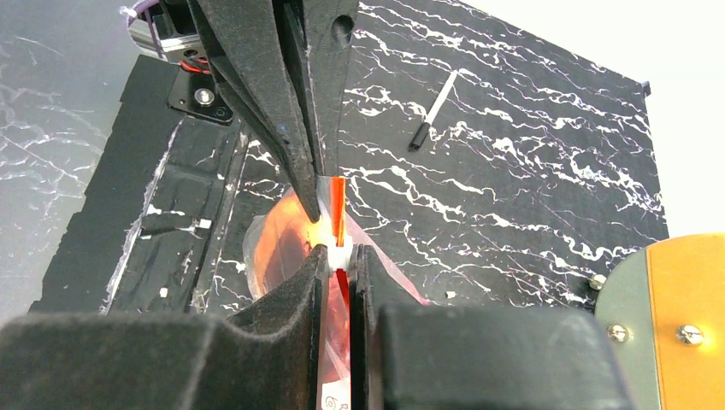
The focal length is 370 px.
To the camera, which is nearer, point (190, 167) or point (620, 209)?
point (190, 167)

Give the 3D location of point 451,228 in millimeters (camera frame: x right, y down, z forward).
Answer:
(114, 25, 476)

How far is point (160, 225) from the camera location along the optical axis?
0.358m

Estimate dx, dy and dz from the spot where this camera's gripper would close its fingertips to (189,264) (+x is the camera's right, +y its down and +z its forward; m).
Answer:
(-0.161, 0.037, 0.210)

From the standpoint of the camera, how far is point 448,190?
1.618 ft

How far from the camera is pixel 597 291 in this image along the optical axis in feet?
1.739

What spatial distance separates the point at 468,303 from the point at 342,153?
0.787 ft

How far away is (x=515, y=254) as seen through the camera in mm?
499

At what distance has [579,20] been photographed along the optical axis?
0.663m

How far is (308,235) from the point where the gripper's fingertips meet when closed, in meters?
0.022

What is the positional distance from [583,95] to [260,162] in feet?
1.936

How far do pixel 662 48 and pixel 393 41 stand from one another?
54.6 cm

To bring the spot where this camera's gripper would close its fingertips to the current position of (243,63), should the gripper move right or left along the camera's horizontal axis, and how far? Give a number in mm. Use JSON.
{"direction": "left", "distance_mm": 28}

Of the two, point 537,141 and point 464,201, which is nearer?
point 464,201

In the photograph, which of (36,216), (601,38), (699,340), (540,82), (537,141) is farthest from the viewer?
(601,38)

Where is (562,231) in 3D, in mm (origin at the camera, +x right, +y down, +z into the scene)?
(293, 33, 543)

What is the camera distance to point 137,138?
14.76 inches

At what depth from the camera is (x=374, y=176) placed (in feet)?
1.507

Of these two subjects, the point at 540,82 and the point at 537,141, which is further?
the point at 540,82

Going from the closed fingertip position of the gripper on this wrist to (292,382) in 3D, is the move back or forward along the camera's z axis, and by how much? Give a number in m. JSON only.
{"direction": "back", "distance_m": 0.089}

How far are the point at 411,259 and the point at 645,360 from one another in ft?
0.927

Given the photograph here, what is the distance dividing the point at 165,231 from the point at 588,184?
60.7 centimetres

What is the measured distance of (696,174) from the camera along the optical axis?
634mm

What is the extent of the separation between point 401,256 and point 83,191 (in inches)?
13.01

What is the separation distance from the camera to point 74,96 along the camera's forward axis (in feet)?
1.206

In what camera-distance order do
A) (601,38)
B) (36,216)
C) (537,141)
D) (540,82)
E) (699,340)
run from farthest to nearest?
(601,38) → (540,82) → (537,141) → (699,340) → (36,216)

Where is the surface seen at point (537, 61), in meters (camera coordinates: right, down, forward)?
(0.306, -0.258, 0.645)
